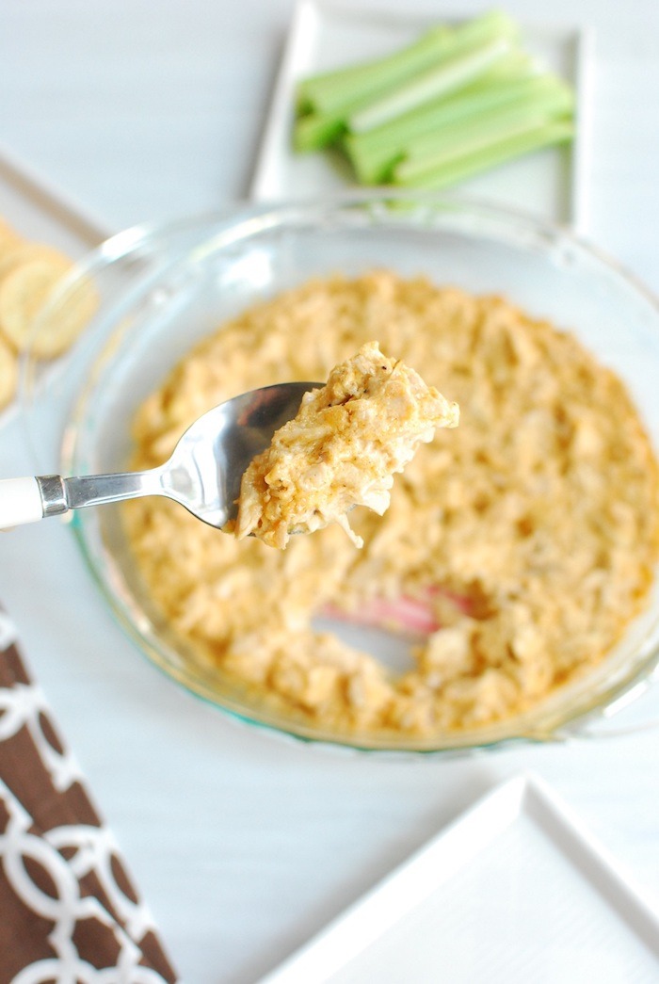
Question: What's the camera depth reading for the celery stick at (x=399, y=64)? I need it in cm. Round it.
Answer: 63 cm

Question: Okay, and how long is the celery stick at (x=399, y=64)? I need it in cm. Round it.
Answer: 9 cm

